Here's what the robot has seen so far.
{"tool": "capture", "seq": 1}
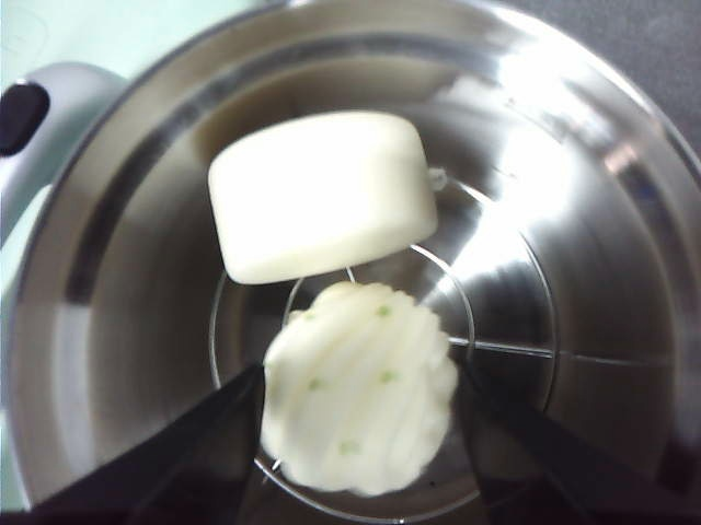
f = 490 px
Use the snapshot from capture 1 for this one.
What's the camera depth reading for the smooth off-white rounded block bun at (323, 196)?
0.120 metres
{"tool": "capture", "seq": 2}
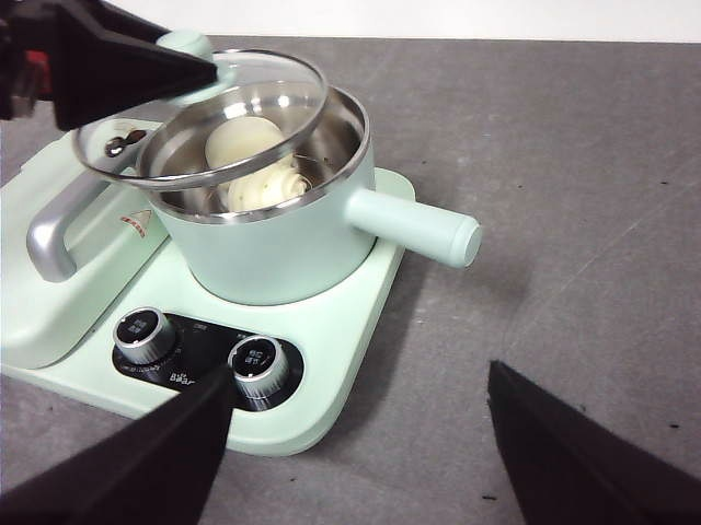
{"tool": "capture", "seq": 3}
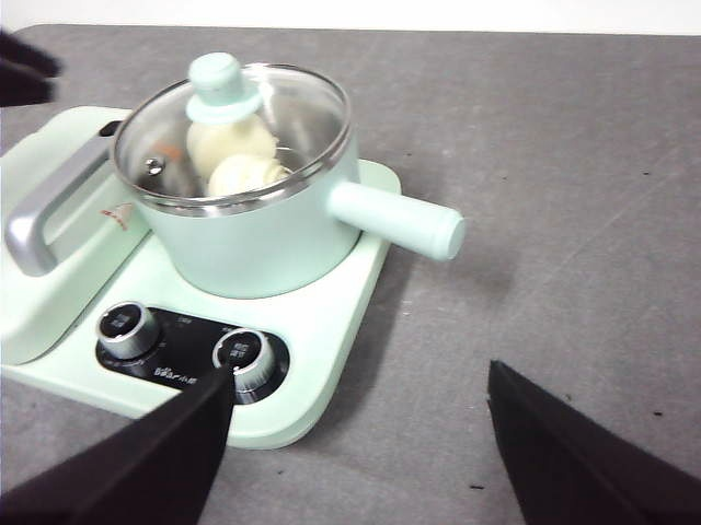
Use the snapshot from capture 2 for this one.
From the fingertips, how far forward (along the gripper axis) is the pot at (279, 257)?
0.186 metres
